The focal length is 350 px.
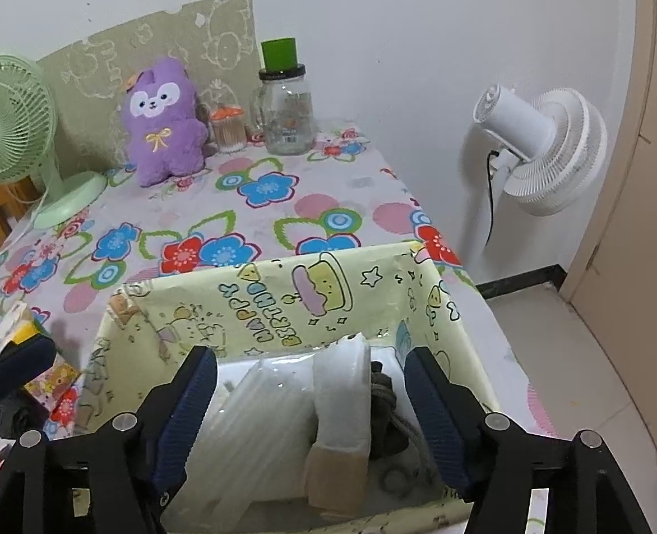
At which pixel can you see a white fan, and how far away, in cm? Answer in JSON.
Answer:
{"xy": [542, 144], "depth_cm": 54.4}

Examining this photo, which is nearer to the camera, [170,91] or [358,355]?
[358,355]

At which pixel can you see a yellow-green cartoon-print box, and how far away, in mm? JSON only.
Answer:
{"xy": [256, 298], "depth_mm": 204}

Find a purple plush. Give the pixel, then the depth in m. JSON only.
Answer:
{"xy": [163, 121], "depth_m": 0.467}

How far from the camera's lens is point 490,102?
54.6 cm

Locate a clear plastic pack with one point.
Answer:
[256, 403]

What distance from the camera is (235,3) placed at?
0.459 meters

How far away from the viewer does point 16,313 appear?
21.2 cm

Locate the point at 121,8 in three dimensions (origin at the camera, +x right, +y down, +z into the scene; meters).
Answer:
(-0.359, -0.461, 0.400)

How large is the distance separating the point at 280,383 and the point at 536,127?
63.6 centimetres

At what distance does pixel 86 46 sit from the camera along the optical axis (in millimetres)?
422

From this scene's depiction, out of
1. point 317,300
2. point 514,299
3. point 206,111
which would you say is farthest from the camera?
point 514,299

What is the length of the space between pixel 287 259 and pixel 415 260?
75 mm

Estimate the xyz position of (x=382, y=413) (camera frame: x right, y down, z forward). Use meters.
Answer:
(0.031, 0.082, 0.182)

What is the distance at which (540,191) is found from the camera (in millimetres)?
552

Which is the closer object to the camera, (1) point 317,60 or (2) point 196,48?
(2) point 196,48

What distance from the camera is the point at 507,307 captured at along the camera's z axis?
1.190 m

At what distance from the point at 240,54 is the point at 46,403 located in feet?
1.977

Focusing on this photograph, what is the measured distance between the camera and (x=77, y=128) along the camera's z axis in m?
0.518

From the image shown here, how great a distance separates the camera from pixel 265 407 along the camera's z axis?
0.619 feet

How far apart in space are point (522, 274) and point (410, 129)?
31.12 inches
